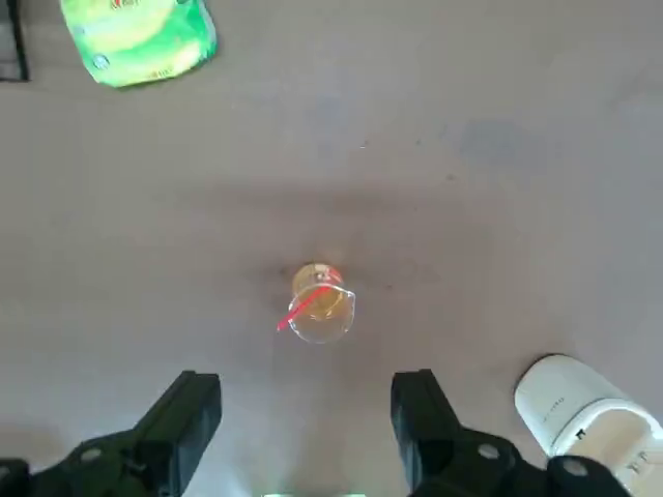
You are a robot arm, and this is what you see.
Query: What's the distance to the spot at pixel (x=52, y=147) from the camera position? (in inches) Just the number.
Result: 19.1
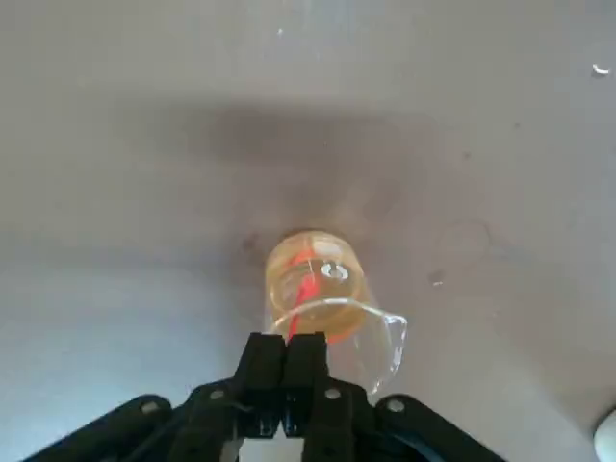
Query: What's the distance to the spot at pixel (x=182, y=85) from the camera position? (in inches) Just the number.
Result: 8.7
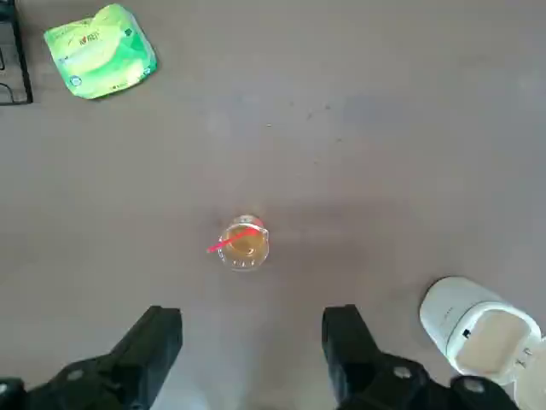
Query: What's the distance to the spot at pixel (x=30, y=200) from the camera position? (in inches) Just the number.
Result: 23.0
